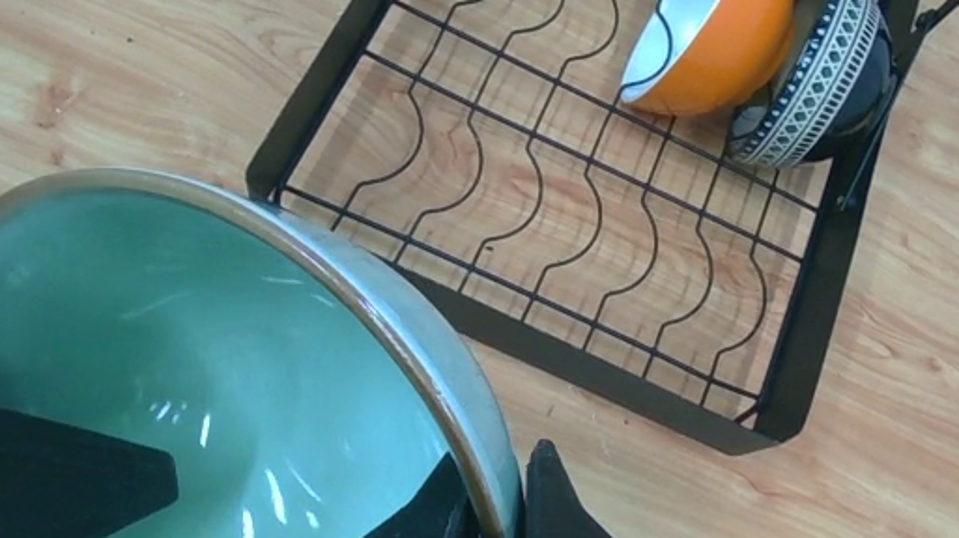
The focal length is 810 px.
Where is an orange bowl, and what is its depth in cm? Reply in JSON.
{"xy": [707, 55], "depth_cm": 39.9}
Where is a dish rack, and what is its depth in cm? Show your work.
Location: (625, 260)
Endpoints: (345, 9), (857, 237)
Span in pixels = √((857 - 345)² + (237 - 9)²) = 560 px
Actual span ≈ 29.2 cm
Depth = focal length × actual span / span in pixels = 810 × 29.2 / 560 = 42.2 cm
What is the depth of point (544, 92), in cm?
47.9
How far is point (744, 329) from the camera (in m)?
0.471
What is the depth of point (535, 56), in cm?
48.4
